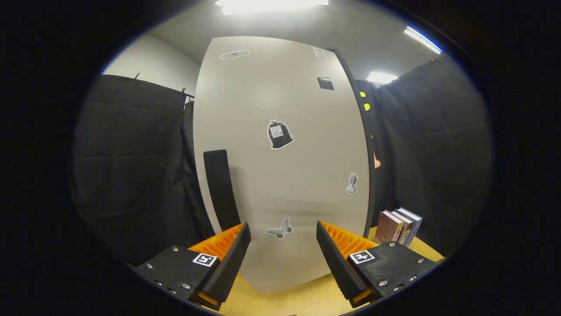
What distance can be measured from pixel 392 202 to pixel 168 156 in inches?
76.19

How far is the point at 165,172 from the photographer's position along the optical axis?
738 mm

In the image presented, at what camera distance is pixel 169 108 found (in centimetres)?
80.6

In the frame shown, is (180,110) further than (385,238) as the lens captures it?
Yes

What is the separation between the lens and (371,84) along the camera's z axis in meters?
1.282

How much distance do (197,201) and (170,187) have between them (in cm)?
25.1

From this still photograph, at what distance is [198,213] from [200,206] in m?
0.062

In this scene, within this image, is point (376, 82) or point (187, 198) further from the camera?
point (376, 82)

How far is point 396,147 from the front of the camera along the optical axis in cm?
102.6

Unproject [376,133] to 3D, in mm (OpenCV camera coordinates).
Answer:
(907, -339, 1173)

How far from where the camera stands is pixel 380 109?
47.79 inches

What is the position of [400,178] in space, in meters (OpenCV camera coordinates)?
(1.034, 0.149, 0.959)

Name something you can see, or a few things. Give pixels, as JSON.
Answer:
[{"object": "wooden table", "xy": [298, 298]}, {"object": "tall white cabinet", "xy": [280, 166]}, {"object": "dark vertical handle", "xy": [221, 188]}]

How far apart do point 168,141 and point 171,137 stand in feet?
0.173

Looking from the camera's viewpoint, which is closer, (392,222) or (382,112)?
(392,222)

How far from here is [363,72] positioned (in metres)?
1.459

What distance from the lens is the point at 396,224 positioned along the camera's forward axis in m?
0.396

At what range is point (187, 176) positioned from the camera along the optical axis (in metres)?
0.921
